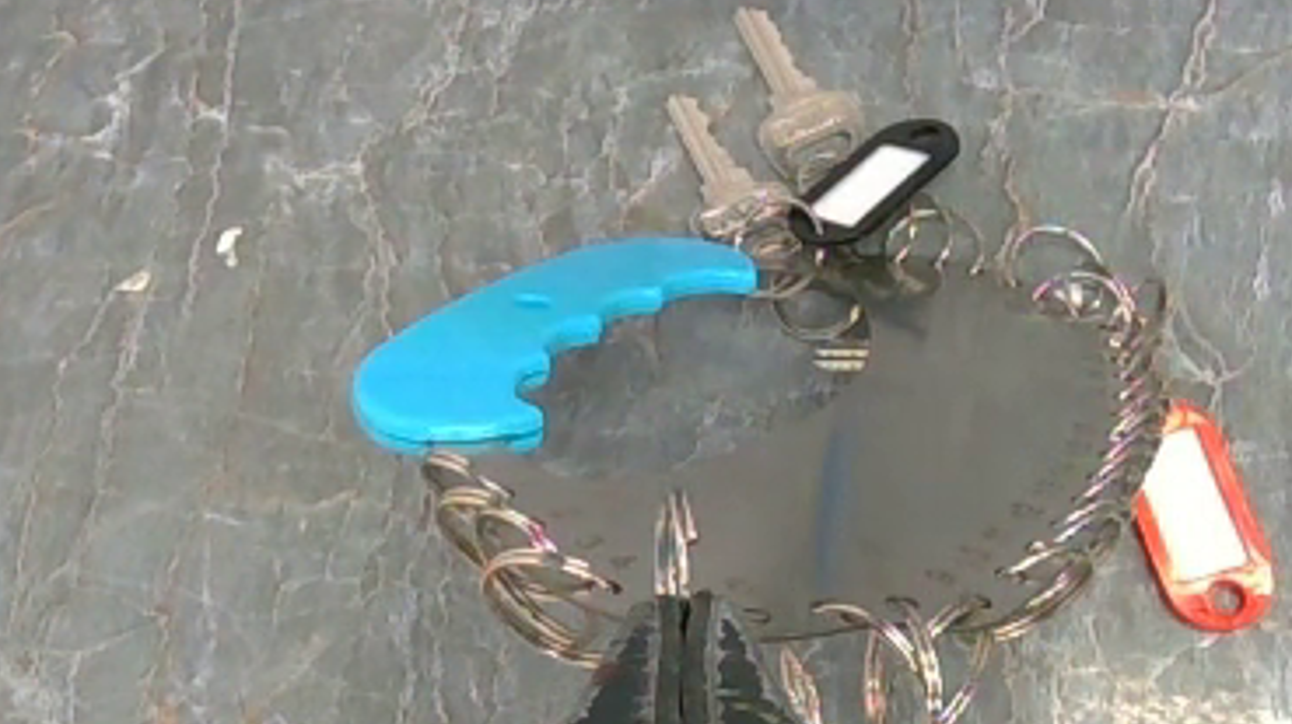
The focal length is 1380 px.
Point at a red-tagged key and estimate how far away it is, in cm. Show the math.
Pixel: (1192, 508)
Endpoints: (1142, 542), (1246, 500)
Size in the image = √((1246 − 1142)² + (542 − 500)²) = 112 px
Real size ≈ 2.2 cm
Distance from the camera = focal length × real size ÷ size in the image = 1380 × 2.2 ÷ 112 = 27.1 cm
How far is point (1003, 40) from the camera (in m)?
0.326
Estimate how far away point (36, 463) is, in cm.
32.4
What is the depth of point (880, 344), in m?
0.296
